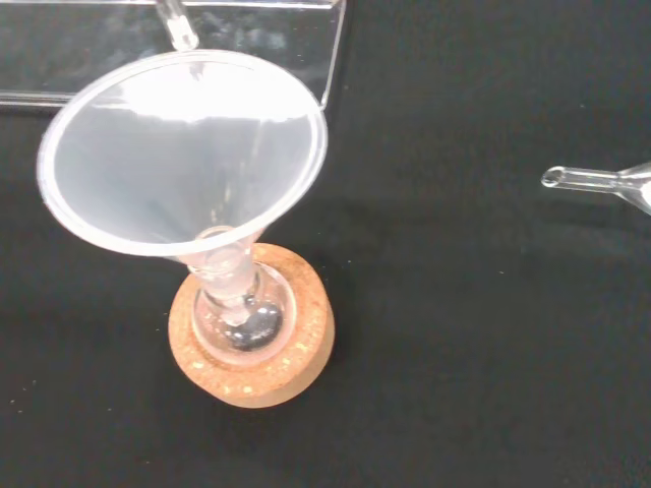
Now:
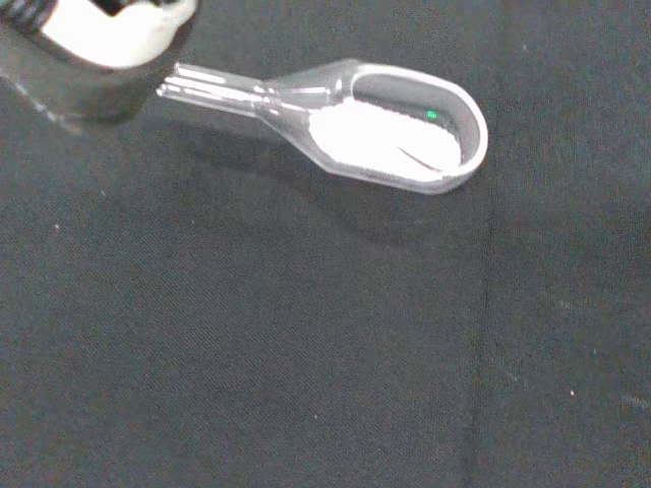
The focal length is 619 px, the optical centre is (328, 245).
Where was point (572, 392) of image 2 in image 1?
out of view
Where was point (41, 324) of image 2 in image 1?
[513, 332]
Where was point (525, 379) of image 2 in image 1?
out of view
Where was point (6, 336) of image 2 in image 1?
[495, 340]
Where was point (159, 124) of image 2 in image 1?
[540, 204]
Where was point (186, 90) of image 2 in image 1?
[558, 182]
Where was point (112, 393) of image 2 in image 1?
[570, 368]
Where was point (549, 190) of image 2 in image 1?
out of view
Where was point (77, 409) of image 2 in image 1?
[553, 378]
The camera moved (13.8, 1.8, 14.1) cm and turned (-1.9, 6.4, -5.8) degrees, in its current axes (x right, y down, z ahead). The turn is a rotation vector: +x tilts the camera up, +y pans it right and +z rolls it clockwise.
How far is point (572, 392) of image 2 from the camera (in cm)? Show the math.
In image 1: out of view, so can't triangulate
Depth ≈ 18.0 cm
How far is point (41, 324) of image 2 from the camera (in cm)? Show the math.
In image 1: (513, 332)
Lens distortion: small
With the camera's turn undone = (513, 332) rotated by (1.9, -6.4, 5.8) degrees = (431, 323)
Shift in x = 431 - 41 = 390 px
Pixels from centre = 431 - 328 = 103 px
Depth = (focal length * move right - pixels from centre * move ahead) / shift = (619 * 13.8 - 103 * 14.1) / 390 = (8542.2 - 1452.3) / 390 = 7089.9 / 390 = 18.2 cm
